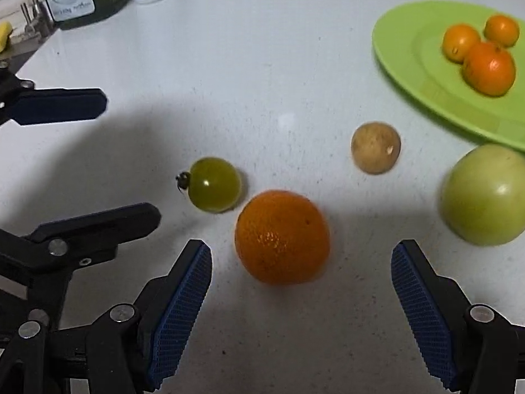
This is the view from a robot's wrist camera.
To bring the large orange @ [282, 237] into the middle of the view after focusing on the big pale green round fruit @ [490, 192], should I tell the operator to pan right or left?
(a) left
(b) right
(a)
Seen from the camera, does reaching the big pale green round fruit @ [490, 192] from its right put the hand between the large orange @ [282, 237] and the big pale green round fruit @ [490, 192]?
(a) no
(b) yes
(a)
